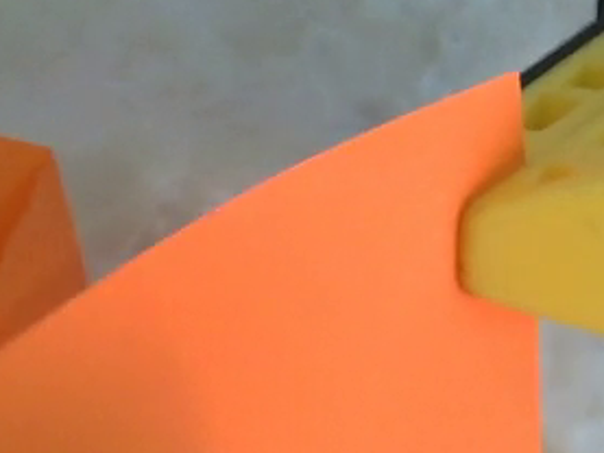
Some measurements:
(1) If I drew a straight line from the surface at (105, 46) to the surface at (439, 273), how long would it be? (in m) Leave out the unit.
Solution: 0.108
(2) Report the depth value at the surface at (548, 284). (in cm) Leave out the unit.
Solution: 11.8
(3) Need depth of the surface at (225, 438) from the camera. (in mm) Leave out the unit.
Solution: 109
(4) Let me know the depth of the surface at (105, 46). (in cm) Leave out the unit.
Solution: 19.8
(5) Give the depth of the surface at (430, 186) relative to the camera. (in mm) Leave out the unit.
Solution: 121
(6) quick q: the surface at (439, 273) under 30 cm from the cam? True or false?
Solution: true
